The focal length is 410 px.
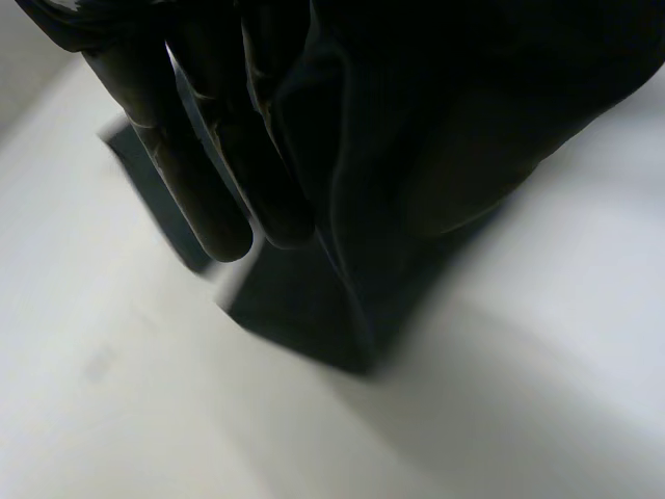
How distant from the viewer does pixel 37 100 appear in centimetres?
66.7

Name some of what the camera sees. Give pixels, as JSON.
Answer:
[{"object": "cloth", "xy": [313, 313]}]

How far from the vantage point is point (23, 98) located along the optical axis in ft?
2.142

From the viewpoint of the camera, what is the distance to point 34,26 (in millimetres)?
629

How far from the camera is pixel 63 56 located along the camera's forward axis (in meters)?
0.669

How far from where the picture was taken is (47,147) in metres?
0.605

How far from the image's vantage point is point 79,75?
670mm
